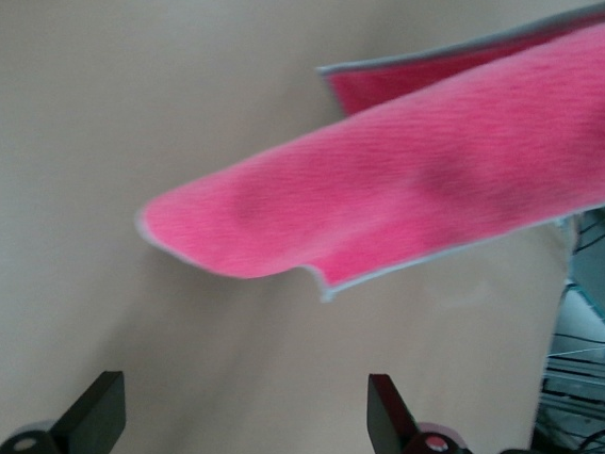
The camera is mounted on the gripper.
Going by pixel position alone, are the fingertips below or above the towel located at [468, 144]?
Below
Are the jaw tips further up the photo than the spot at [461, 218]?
No
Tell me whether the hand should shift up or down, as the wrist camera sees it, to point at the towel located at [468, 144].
Up
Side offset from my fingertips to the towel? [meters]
Right: 0.120 m
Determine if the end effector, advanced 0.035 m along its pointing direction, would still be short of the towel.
Yes
